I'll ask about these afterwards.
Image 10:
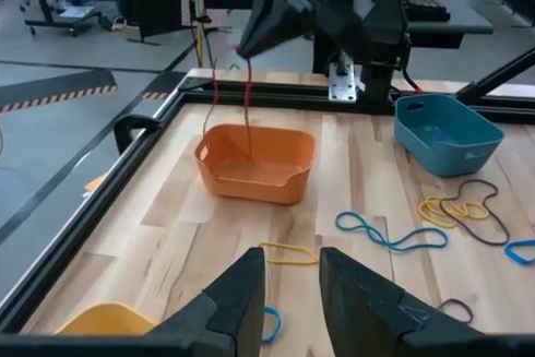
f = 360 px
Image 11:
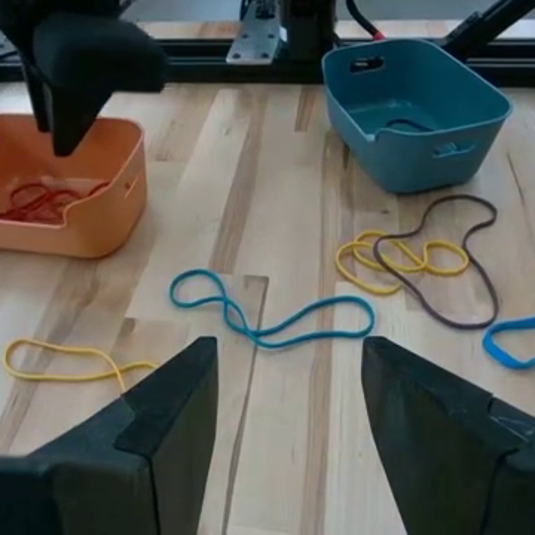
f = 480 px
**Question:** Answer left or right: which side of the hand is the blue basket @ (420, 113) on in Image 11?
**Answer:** Right.

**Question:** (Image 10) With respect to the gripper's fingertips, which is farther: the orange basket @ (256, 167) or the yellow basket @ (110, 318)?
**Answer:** The orange basket.

